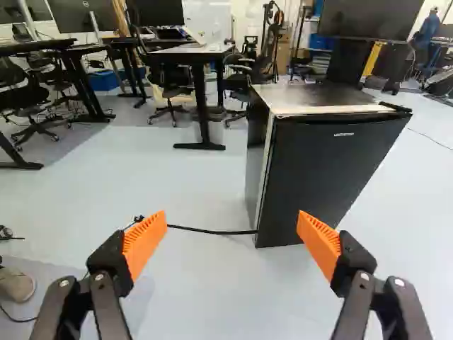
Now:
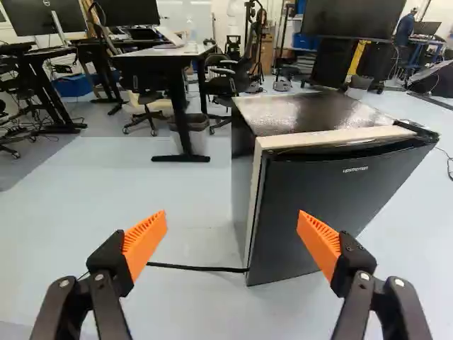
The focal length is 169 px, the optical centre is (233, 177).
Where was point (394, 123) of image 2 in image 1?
[380, 103]
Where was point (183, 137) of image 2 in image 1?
[203, 126]
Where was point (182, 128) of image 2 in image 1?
[202, 118]
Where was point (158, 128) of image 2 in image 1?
[178, 120]
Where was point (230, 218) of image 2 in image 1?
[242, 195]
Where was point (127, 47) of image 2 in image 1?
[153, 46]
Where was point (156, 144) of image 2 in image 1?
[177, 133]
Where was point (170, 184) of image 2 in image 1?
[190, 167]
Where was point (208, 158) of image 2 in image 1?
[224, 147]
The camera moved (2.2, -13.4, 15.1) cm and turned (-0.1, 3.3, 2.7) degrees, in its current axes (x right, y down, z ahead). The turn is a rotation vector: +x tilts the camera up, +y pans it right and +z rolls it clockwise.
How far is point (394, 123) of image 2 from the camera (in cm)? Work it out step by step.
Match in image 1: (380, 103)
Lens distortion: small
With the camera's turn undone = (380, 103) rotated by (0.1, -3.3, -2.7) degrees = (360, 100)
Parallax in x = 360 - 394 = -34 px
Pixels from centre = 360 - 233 = 127 px
Depth = (focal length * move right - pixels from centre * move ahead) / parallax = (169 * 2.2 - 127 * 15.1) / (-34) = (371.8 - 1917.7) / (-34) = -1545.9 / (-34) = 45.5 cm
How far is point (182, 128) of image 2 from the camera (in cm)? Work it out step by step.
Match in image 1: (202, 118)
Lens distortion: small
With the camera's turn undone = (202, 118) rotated by (0.1, -3.3, -2.7) degrees = (189, 119)
Parallax in y = 119 - 128 = -9 px, too small to triangulate
Depth ≈ 133.2 cm
